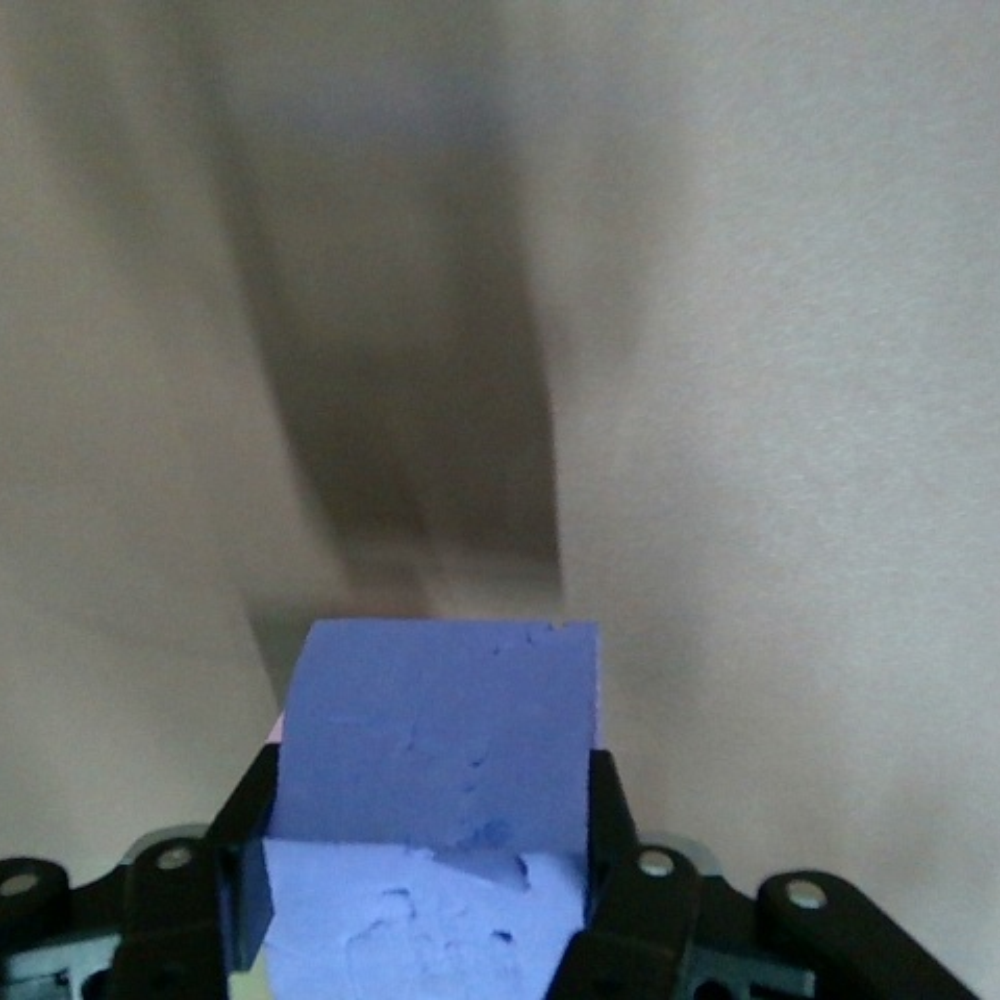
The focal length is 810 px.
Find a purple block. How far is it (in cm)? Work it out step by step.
Position in the image: (436, 734)
Edges: (285, 730), (593, 739)
Size in the image = sqrt((593 - 285)^2 + (739 - 730)^2) = 308 px
True size: about 5.4 cm
Depth = focal length * true size / size in the image = 810 * 5.4 / 308 = 14.2 cm
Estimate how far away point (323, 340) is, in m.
0.209
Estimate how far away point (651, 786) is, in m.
0.270
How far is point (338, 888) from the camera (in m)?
0.126
